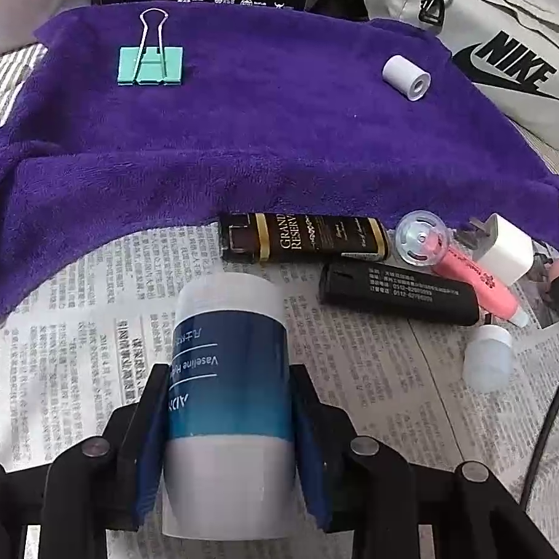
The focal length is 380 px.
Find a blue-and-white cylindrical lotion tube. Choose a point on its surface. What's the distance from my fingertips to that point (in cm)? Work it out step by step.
Where the fingertips would meet: pixel (227, 377), depth ≈ 13.1 cm
Blue-and-white cylindrical lotion tube: pixel (229, 466), depth ≈ 8.1 cm
Ahead = object depth - fingertip depth = 8.1 - 13.1 = -5.0 cm
Right of the fingertips ≈ 0.0 cm
Down from the fingertips ≈ 0.9 cm
Straight-line distance = √(ahead² + right² + down²) = √((-5.0)² + 0.0² + 0.9²) = 5.1 cm
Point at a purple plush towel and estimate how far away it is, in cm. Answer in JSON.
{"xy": [283, 117], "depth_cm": 21.3}
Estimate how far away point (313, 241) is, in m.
0.157
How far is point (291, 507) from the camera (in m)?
0.085
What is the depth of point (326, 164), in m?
0.146
